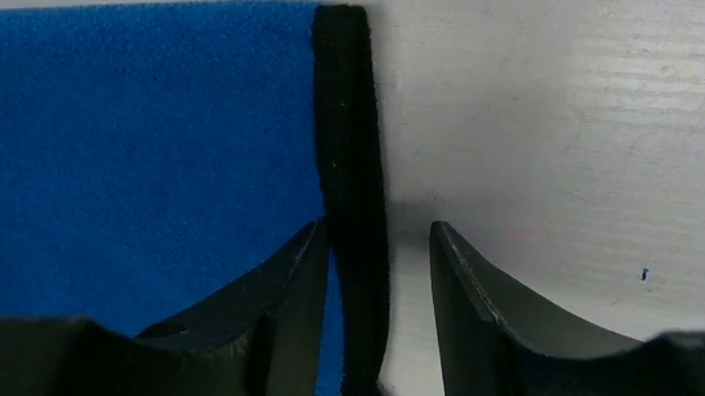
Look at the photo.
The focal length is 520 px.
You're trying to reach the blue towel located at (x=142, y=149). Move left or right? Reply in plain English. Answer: Relative to my fingers, the blue towel located at (x=142, y=149) is on my left.
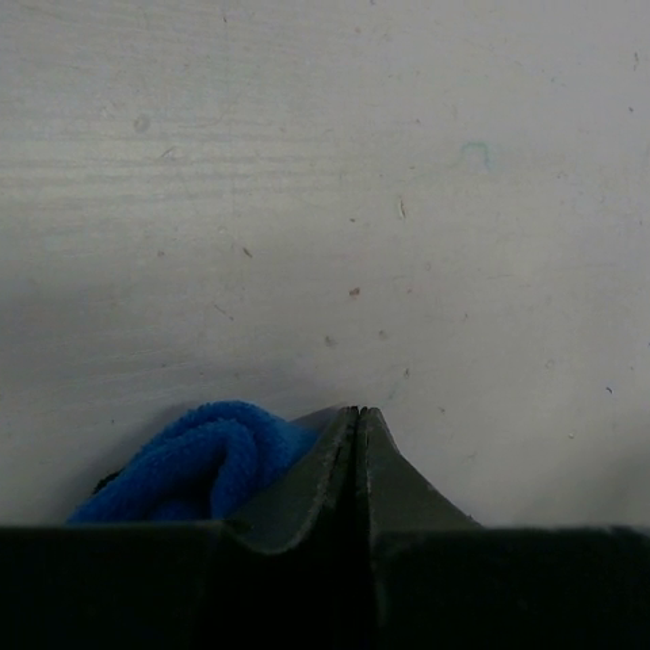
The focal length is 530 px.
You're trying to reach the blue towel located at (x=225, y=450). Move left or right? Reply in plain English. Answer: Relative to my fingers, the blue towel located at (x=225, y=450) is on my left.
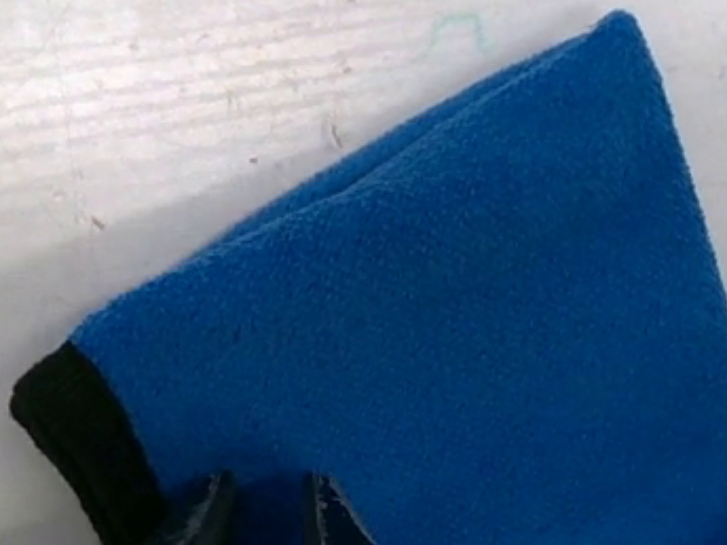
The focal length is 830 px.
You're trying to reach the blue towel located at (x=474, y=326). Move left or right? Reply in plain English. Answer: Relative to my fingers, the blue towel located at (x=474, y=326) is on my right.
